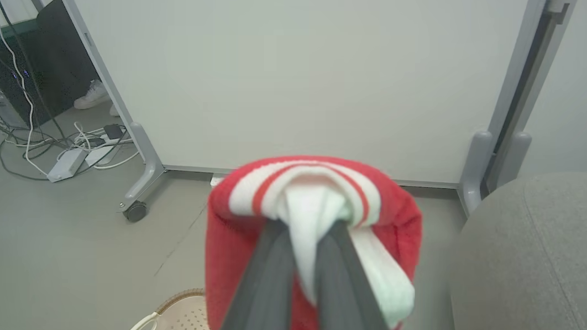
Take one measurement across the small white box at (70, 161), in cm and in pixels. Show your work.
Physical span ≈ 17.1 cm
Endpoints: (54, 182), (80, 149)
Span in the image = √((80 - 54)² + (182 - 149)²) = 42 px
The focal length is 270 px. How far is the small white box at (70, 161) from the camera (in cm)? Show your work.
Depth = focal length · physical span / span in the image = 270 · 17.1 / 42 = 109.9 cm
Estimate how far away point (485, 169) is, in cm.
67.5
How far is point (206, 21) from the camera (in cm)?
58.8
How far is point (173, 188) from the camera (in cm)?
92.9
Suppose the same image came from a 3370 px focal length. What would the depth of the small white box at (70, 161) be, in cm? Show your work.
Depth = focal length · physical span / span in the image = 3370 · 17.1 / 42 = 1372.1 cm
